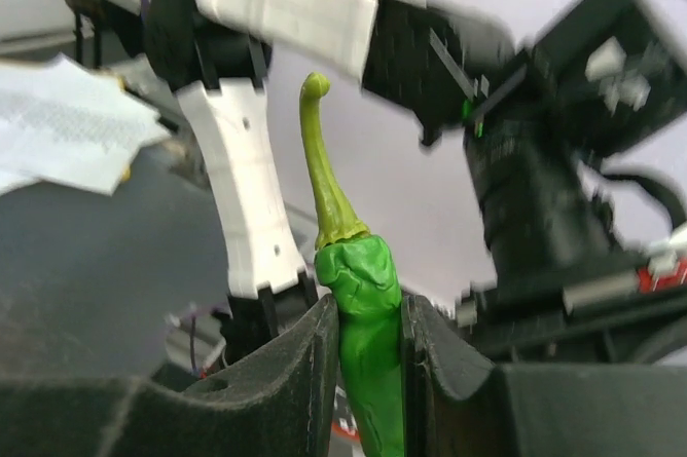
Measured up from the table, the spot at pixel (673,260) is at 42.2 centimeters.
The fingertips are 38.1 centimeters off the table.
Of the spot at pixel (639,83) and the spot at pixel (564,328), the spot at pixel (564,328) is lower.
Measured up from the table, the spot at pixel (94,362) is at 0.0 centimeters.
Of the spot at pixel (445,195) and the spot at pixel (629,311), the spot at pixel (445,195) is lower.
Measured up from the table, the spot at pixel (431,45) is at 42.9 centimeters.
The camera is 48.6 centimeters above the table.
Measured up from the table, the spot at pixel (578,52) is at 45.9 centimeters.
